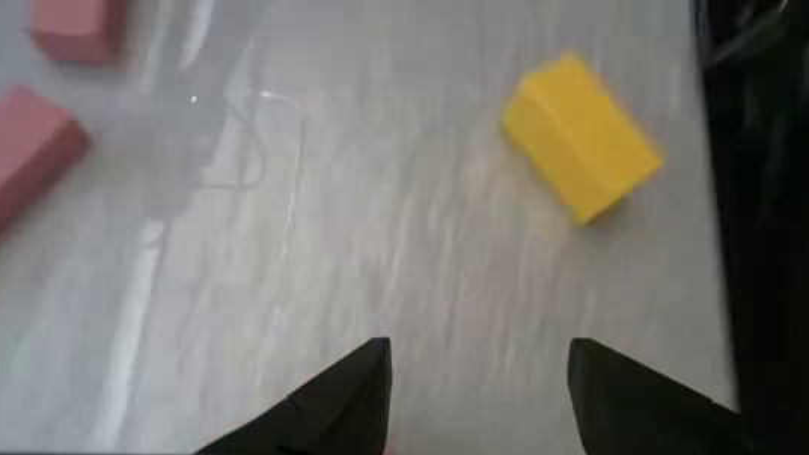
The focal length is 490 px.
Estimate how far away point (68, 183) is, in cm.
17.7
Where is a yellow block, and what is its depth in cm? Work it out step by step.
Pixel: (582, 137)
Edges: (526, 73), (624, 195)
Apparent size = √((624 - 526)² + (195 - 73)²) = 156 px
Real size ≈ 6.2 cm
Distance from the camera = focal length × real size / apparent size = 490 × 6.2 / 156 = 19.5 cm
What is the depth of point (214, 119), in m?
0.195
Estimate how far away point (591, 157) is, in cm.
18.8
